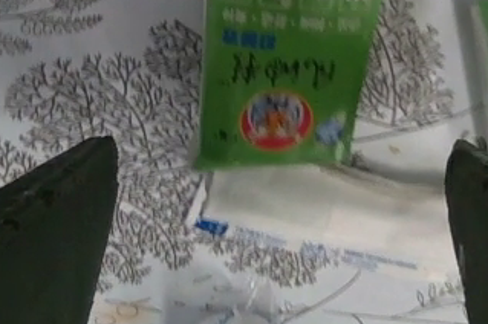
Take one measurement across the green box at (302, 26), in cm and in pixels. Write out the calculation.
True size ≈ 3.3 cm
Endpoints: (206, 20), (374, 32)
Apparent size = sqrt((374 - 206)^2 + (32 - 20)^2) = 168 px
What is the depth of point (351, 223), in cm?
17.1
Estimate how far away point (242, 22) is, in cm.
12.4
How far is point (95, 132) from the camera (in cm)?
16.4
